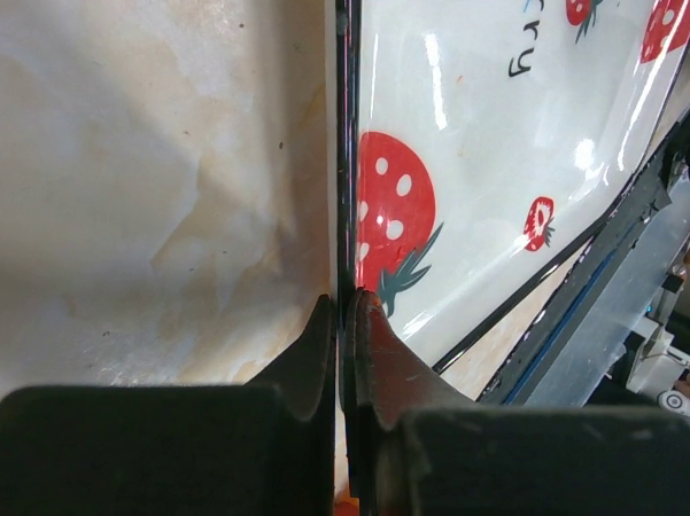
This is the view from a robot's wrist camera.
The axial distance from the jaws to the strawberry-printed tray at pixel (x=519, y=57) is 3.1in.
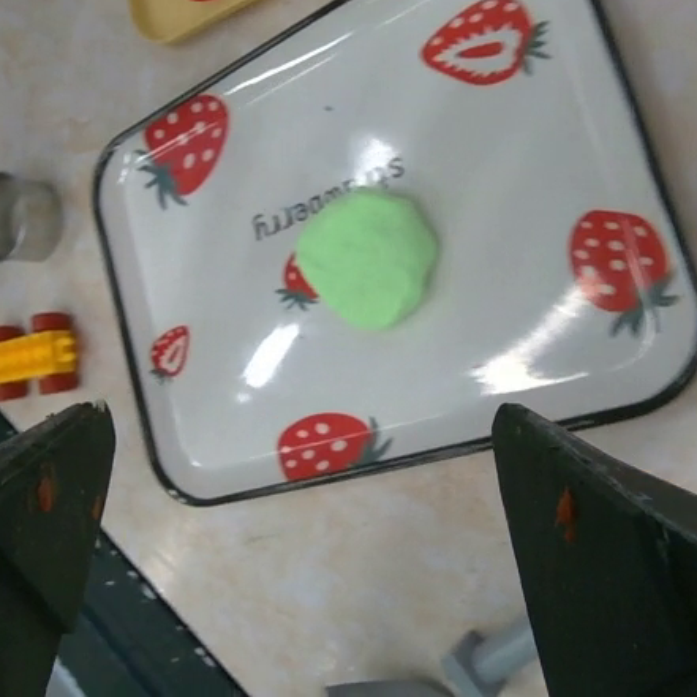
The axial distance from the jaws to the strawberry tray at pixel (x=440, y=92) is 10.3in.
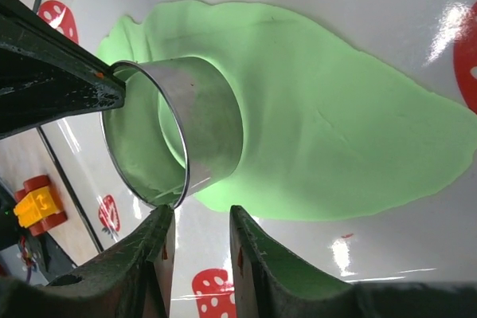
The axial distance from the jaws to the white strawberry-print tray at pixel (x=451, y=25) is 0.6in.
